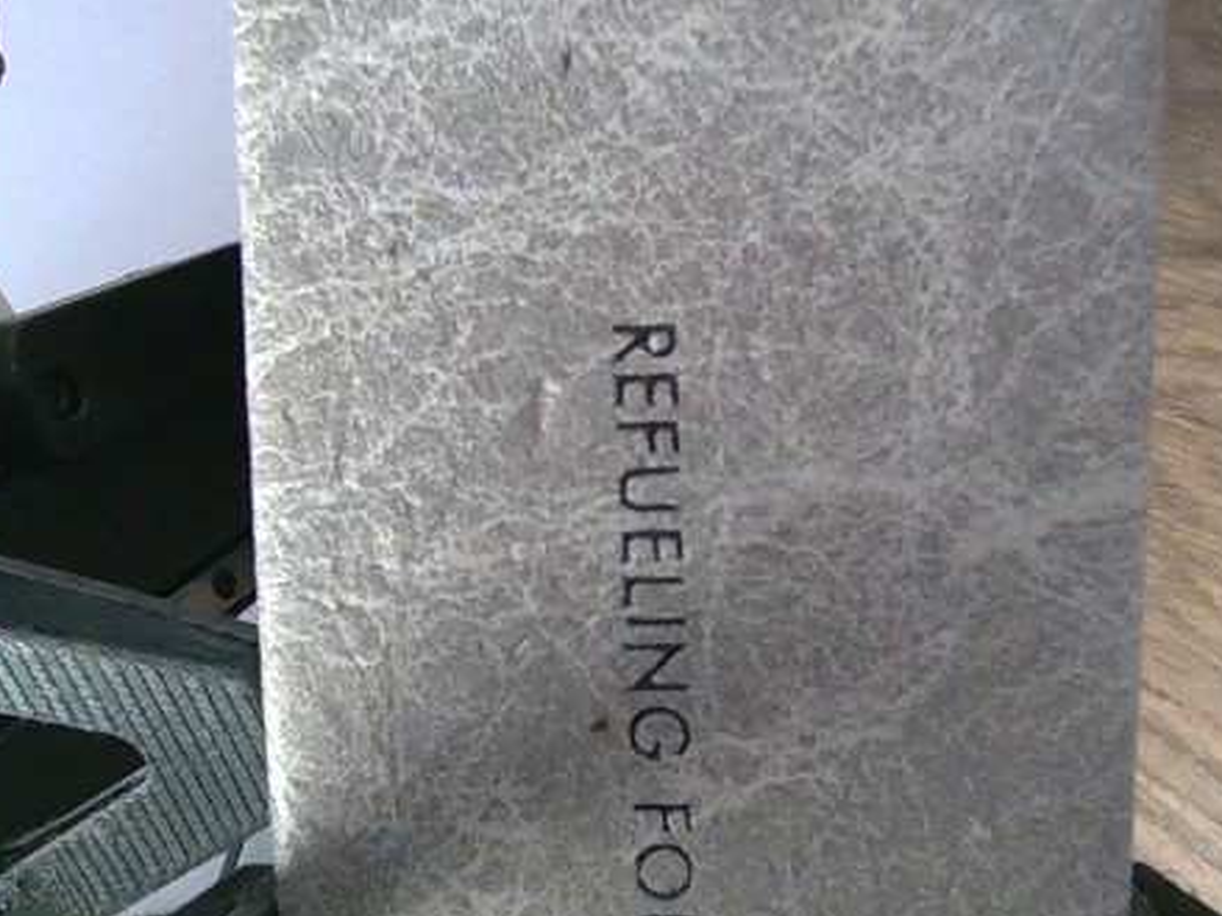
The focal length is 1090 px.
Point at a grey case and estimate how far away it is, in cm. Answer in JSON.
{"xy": [700, 210], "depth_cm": 7.5}
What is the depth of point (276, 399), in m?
0.078
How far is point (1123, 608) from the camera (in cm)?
7.6
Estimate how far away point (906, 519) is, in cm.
7.6
